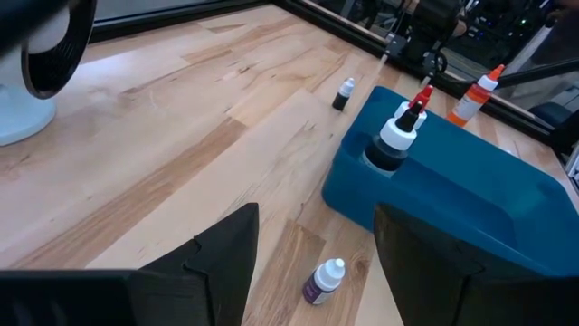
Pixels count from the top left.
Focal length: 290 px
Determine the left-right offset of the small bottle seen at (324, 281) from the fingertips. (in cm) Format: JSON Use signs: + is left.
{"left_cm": -1.2}

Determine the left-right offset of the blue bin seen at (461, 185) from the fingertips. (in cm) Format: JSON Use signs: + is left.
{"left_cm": -22.3}

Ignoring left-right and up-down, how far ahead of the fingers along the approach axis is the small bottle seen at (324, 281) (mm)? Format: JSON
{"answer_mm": 63}

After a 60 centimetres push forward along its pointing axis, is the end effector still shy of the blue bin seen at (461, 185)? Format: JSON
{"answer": false}

